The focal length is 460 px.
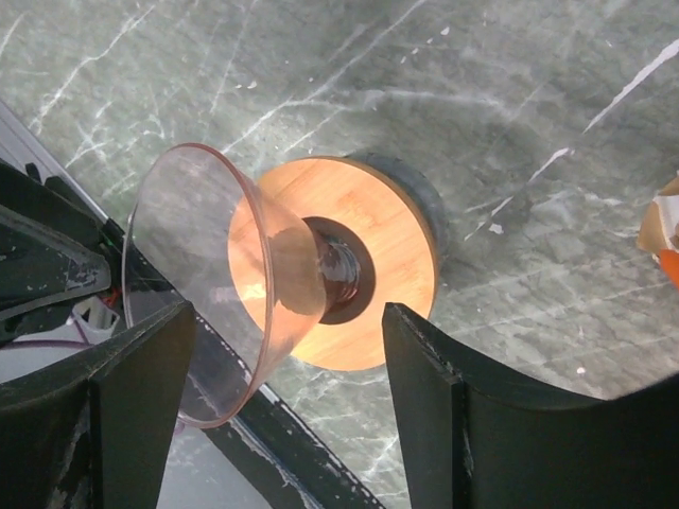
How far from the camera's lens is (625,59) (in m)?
0.26

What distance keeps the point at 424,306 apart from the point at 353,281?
37mm

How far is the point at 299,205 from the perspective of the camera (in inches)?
9.44

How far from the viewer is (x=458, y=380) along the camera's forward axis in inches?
3.24

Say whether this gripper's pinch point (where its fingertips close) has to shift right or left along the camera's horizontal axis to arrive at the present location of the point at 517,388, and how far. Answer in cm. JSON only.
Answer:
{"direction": "right", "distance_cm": 4.6}

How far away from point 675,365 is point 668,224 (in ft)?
0.33

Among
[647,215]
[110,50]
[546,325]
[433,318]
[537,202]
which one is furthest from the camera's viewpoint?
[110,50]

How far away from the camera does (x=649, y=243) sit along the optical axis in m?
0.26

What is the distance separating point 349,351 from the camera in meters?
0.26

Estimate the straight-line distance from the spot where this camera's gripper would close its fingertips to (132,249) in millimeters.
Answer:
113

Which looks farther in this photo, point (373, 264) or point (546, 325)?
point (546, 325)

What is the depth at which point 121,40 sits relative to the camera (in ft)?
1.25

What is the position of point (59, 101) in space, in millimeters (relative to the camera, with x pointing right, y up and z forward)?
(-277, 152, 434)

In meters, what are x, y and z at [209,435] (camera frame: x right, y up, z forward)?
(-0.142, -0.197, 0.491)

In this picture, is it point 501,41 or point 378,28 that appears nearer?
point 501,41

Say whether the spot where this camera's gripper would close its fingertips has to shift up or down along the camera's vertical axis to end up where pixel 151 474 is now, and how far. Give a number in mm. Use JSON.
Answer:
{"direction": "down", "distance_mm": 34}

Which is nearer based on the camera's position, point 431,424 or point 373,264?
point 431,424

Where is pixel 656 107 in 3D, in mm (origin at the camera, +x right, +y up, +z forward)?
(170, 79, 259)

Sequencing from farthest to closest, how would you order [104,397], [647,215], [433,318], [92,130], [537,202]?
[92,130], [433,318], [537,202], [647,215], [104,397]

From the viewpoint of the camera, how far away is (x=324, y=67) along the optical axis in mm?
322

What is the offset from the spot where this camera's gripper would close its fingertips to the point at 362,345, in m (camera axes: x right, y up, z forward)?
(0.029, -0.031, 0.103)

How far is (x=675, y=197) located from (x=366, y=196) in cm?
16.4

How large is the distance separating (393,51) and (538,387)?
269mm

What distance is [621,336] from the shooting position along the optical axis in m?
0.30

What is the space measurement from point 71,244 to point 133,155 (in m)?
0.27

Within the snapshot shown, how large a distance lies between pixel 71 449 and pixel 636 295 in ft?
1.03

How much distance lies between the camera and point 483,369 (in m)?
0.09
